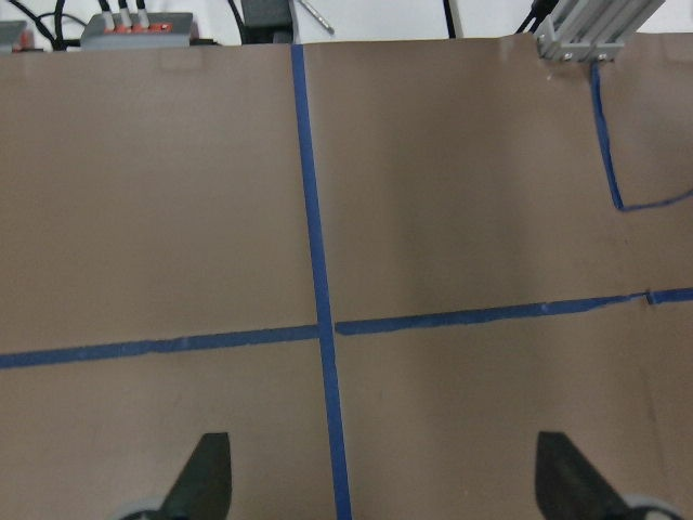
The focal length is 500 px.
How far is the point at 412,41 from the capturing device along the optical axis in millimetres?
417

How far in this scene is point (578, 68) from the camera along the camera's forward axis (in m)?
0.425

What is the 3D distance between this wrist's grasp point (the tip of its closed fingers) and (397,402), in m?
0.200

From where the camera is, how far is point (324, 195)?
0.383 metres

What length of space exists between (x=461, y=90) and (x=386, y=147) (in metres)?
0.084

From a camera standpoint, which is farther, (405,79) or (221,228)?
(405,79)

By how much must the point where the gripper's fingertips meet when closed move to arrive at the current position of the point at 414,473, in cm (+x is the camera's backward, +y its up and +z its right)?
(-18.6, -8.8, 3.2)

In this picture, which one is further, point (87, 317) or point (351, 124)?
point (351, 124)

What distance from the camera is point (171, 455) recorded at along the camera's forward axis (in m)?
0.333

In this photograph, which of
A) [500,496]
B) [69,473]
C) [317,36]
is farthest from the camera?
[317,36]

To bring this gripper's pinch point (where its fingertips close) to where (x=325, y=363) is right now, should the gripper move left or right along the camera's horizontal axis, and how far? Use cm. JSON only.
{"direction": "left", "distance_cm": 2.9}

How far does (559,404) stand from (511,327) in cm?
6.4

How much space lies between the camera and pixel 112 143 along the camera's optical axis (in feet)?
1.232

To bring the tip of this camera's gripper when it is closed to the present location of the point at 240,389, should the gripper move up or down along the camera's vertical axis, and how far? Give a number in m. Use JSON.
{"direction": "down", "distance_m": 0.030}

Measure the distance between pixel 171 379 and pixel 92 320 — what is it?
0.069 m

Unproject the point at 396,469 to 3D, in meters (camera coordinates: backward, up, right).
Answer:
(-0.346, -0.143, 0.033)

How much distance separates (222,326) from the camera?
1.163 ft

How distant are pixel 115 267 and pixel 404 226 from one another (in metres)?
0.212

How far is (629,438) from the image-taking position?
366mm

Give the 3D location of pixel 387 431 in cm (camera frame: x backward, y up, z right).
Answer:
(-35.0, -11.8, 2.6)

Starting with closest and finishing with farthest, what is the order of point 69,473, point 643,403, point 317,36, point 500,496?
point 69,473 → point 500,496 → point 643,403 → point 317,36

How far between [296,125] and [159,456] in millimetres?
258

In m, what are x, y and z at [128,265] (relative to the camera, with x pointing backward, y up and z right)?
(-0.357, -0.003, -0.157)

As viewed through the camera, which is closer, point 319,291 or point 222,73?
point 319,291

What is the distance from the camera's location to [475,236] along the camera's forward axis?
0.388 m

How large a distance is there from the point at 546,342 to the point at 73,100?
0.401 m

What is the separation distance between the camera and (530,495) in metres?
0.351
